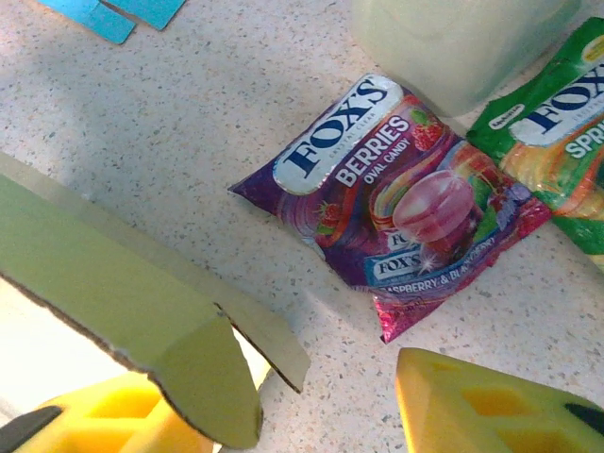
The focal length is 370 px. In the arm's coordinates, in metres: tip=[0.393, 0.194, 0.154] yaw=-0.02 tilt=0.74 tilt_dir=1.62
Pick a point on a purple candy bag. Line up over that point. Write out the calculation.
Purple candy bag: pixel (396, 209)
Spot straight below the gripper: (322, 348)
Offset right in the picture ≈ 0.044 m
Offset up in the picture ≈ 0.075 m
Picture right, in the arm's axes = (cos(yaw), sin(yaw)) = (cos(-0.02), sin(-0.02)) = (1.000, -0.020)
Picture up, in the arm's axes = (-sin(yaw), cos(yaw)) = (0.020, 1.000)
Move = offset right × picture right + offset up × picture up = 0.044 × (1.000, -0.020) + 0.075 × (0.020, 1.000) = (0.045, 0.074) m
Goal = tip + move = (0.393, 0.194) + (0.045, 0.074) = (0.438, 0.268) m
Distance to move = √(0.045² + 0.074²) = 0.087 m
Already lined up (within 0.02 m)? 0.087 ≥ 0.02, so no
